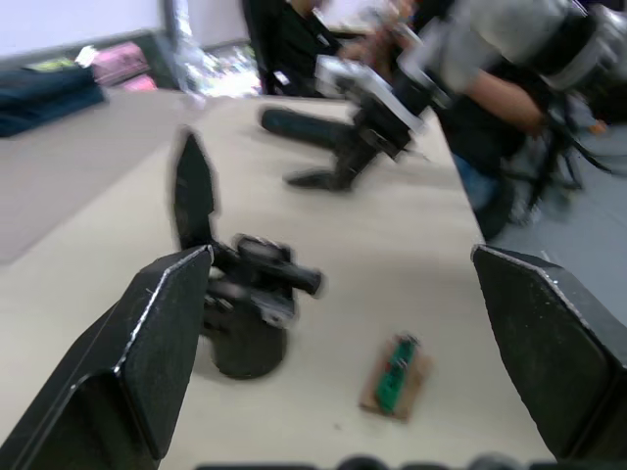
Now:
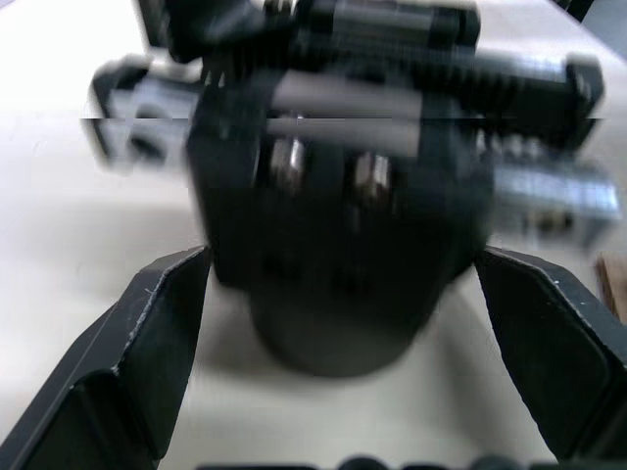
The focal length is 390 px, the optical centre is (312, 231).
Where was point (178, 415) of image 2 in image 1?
on the gripper
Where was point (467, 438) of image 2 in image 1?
[278, 409]
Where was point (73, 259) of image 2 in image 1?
hidden
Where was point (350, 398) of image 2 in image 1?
[240, 392]
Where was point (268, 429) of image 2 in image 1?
[205, 398]
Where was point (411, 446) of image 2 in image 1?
[256, 410]
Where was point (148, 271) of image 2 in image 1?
on the gripper
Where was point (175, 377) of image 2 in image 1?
on the gripper
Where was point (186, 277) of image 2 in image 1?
on the gripper
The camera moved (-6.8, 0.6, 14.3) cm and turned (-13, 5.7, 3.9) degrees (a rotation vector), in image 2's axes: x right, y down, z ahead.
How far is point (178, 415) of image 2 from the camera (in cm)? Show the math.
Match in image 1: it moves with the camera, so can't triangulate
Depth by eye ≈ 8.0 cm
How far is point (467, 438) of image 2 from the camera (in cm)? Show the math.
Match in image 1: (278, 409)
Lens distortion: small
With the camera's turn undone = (278, 409) rotated by (13, -5.7, -3.9) degrees = (251, 315)
Parallax in x = 251 - 467 = -216 px
Pixels from centre = 251 - 312 = -61 px
Depth = (focal length · move right - pixels from centre · move ahead) / parallax = (390 · (-6.8) - (-61) · 14.3) / (-216) = (-2652 - (-872.3)) / (-216) = -1779.7 / (-216) = 8.2 cm
